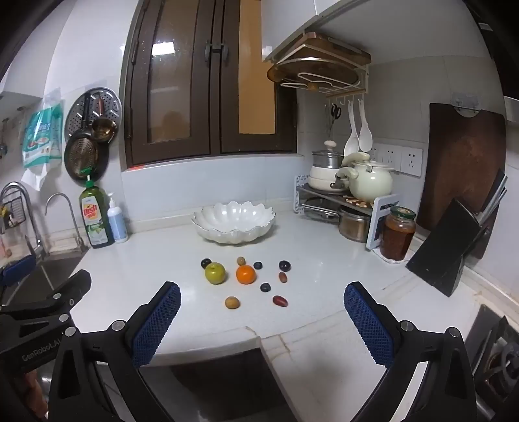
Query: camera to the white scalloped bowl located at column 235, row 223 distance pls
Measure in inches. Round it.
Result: 30 inches
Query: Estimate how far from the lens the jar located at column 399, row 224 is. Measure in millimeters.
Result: 467 millimeters
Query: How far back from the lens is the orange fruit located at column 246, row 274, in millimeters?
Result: 436 millimeters
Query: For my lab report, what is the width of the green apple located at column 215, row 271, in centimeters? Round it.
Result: 5 centimeters
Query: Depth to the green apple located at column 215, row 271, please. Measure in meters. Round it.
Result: 0.43 meters
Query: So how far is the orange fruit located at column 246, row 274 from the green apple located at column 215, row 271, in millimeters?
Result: 69 millimeters
